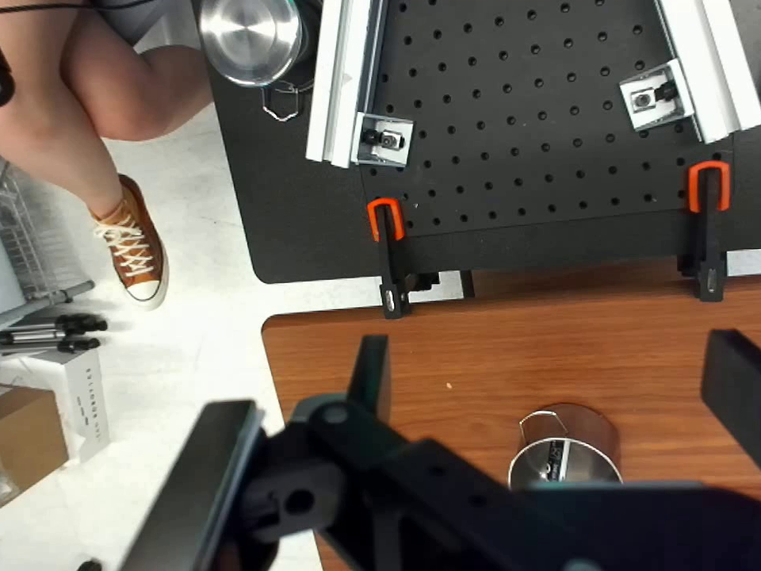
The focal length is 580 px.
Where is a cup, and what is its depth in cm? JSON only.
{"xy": [590, 427], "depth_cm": 49.4}
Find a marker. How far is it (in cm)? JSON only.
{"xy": [557, 461], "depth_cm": 47.2}
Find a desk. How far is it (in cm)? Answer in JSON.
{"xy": [449, 356], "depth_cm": 55.4}
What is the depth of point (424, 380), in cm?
56.8
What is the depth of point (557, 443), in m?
0.473
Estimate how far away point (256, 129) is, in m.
0.559
